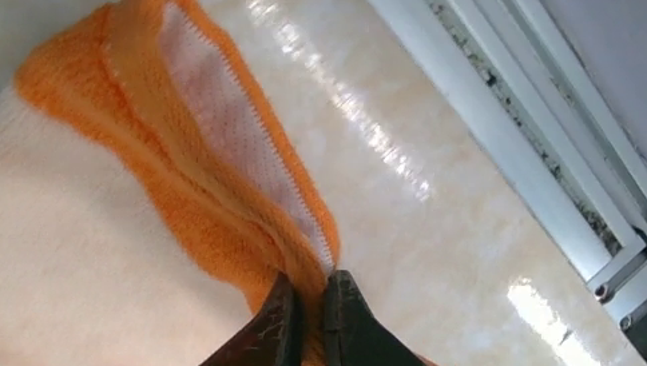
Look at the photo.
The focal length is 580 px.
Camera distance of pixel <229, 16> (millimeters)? Approx. 226 mm.
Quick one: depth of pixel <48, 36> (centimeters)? Approx. 21.5 cm.
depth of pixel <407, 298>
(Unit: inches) Approx. 10.8 in.
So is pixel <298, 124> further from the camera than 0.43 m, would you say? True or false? False.
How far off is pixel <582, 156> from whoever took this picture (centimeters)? Approx. 30.0 cm.
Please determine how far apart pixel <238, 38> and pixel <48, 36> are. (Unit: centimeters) Approx. 6.9 cm.
